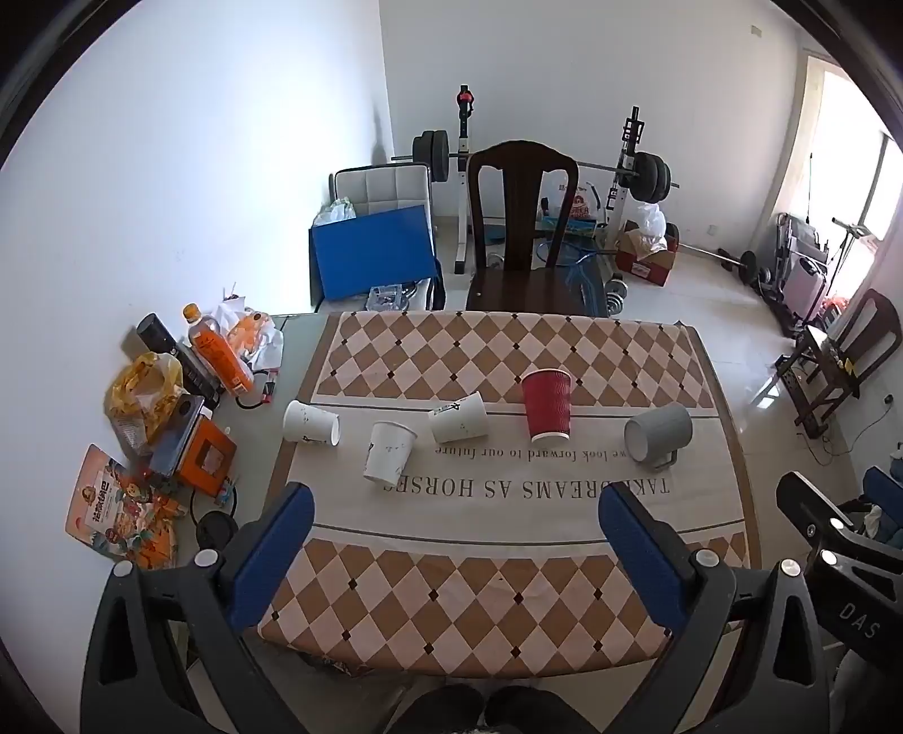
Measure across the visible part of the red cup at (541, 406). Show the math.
True size ≈ 7.4 cm
Endpoints: (525, 406), (570, 406)
Apparent size = 570 − 525 = 45 px
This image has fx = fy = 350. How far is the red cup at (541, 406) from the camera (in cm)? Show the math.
Depth = focal length × true size / apparent size = 350 × 7.4 / 45 = 57.6 cm
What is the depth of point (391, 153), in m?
1.97
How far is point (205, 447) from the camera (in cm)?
49.3
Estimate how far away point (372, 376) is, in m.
0.68
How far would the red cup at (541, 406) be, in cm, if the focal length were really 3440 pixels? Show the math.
Depth = focal length × true size / apparent size = 3440 × 7.4 / 45 = 565.7 cm
